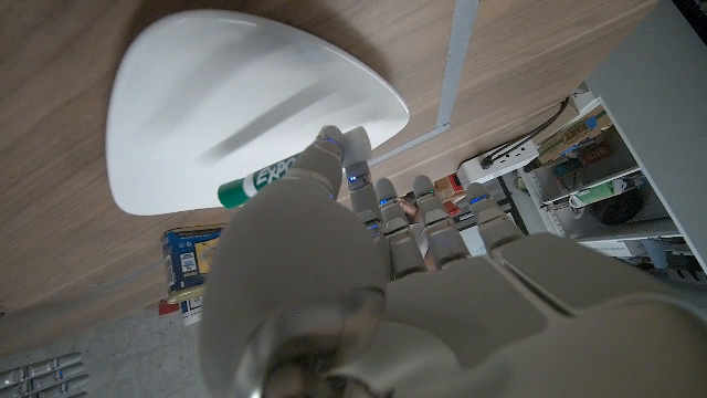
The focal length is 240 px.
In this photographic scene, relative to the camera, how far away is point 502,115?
369mm

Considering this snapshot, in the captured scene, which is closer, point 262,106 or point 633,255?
point 262,106

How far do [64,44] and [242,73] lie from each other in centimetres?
7.5

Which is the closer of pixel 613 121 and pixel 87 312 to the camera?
pixel 87 312

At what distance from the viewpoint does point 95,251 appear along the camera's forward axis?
1.019 feet

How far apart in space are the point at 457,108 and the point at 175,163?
0.978 feet

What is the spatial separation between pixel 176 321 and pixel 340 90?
57.35 inches

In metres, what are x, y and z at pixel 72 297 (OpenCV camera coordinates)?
(-0.510, 0.144, 0.443)

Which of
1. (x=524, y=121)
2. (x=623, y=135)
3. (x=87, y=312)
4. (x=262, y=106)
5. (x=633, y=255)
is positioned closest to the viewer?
(x=262, y=106)

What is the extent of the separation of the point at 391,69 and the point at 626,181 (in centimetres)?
177.6

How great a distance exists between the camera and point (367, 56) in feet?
0.590

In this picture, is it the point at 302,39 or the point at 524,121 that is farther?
the point at 524,121

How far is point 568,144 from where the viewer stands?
54.85 inches

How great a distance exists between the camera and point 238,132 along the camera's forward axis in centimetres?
18.0

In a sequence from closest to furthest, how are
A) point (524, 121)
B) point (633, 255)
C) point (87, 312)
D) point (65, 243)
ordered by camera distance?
point (65, 243) < point (524, 121) < point (87, 312) < point (633, 255)

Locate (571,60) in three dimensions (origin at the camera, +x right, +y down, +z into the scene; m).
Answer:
(0.256, -0.164, 0.289)

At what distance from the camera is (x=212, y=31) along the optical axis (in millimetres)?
109

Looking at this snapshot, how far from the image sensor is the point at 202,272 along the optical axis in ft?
1.089

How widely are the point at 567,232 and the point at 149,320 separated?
2625mm

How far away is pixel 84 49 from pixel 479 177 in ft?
1.832

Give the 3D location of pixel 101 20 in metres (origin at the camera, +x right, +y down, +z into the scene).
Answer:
(-0.113, -0.078, 0.109)

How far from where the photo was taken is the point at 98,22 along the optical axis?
0.361ft

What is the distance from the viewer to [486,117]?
356 mm
